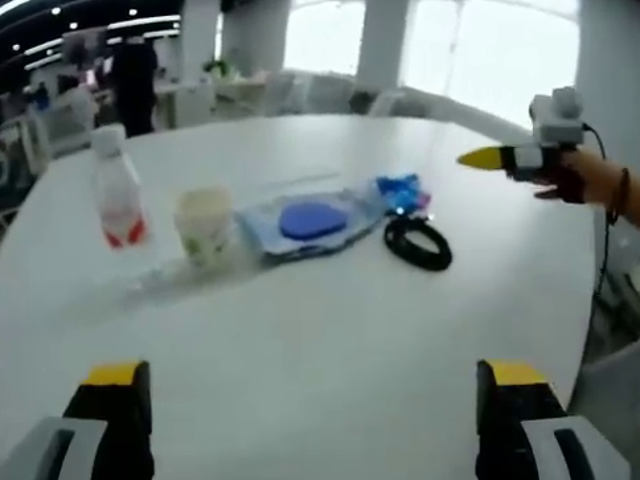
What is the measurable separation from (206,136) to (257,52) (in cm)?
483.1

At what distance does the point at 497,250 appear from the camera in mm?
421

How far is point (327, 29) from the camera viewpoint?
301.9cm

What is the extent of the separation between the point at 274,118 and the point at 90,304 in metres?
0.983

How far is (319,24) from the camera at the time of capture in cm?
307.3

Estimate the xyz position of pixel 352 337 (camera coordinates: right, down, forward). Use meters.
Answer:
(0.032, 0.094, 0.258)

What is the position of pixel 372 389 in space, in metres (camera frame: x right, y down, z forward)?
(0.045, 0.127, 0.213)

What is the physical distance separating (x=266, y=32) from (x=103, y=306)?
5333 mm

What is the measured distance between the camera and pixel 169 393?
182mm

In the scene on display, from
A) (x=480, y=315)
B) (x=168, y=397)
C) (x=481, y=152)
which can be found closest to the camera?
(x=168, y=397)

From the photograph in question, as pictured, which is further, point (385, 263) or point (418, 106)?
point (418, 106)

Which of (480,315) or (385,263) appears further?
(385,263)

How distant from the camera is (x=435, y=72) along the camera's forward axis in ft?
7.170

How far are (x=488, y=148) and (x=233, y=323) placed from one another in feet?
1.012

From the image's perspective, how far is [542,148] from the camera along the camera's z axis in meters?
0.214

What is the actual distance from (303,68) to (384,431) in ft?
14.316

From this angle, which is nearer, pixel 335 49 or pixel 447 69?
pixel 447 69

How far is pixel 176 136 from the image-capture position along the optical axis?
76.4cm

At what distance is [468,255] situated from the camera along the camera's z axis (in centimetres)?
39.8

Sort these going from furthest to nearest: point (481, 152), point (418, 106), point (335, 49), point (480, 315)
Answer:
point (335, 49), point (418, 106), point (480, 315), point (481, 152)

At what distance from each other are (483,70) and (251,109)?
226.0cm

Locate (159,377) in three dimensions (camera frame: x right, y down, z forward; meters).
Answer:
(-0.137, 0.118, 0.191)

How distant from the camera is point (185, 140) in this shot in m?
0.733
